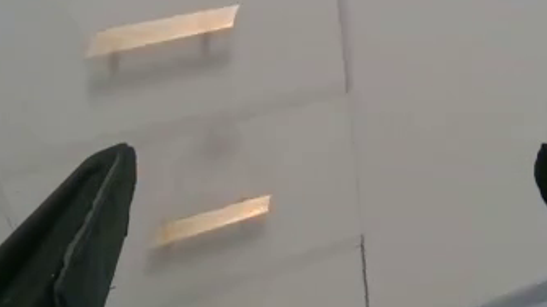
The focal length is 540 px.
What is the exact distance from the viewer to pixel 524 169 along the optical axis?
0.812 meters

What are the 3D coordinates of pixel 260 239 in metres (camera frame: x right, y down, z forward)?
(-0.017, 0.114, 0.708)

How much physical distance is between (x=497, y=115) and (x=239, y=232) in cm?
40.3

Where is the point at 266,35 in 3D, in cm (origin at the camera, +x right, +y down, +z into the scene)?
(-0.7, -13.1, 59.5)

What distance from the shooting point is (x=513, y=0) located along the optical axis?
680 millimetres

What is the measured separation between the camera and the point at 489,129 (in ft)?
2.487

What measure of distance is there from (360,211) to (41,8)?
0.463 meters

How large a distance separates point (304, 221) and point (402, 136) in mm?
175

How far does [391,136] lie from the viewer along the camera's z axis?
707 millimetres

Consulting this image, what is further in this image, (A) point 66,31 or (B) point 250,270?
(B) point 250,270

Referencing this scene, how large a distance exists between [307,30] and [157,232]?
0.301 m

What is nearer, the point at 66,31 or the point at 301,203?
the point at 66,31

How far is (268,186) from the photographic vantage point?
0.678 metres

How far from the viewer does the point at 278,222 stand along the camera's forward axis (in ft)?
2.317

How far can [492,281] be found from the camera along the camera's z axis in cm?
92.3

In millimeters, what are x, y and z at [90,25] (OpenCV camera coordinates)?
(-179, -125, 535)

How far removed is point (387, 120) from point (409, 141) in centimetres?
5.1

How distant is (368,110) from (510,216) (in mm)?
353

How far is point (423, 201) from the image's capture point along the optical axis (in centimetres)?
77.5

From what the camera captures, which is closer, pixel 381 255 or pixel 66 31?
pixel 66 31

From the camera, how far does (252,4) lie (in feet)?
1.887
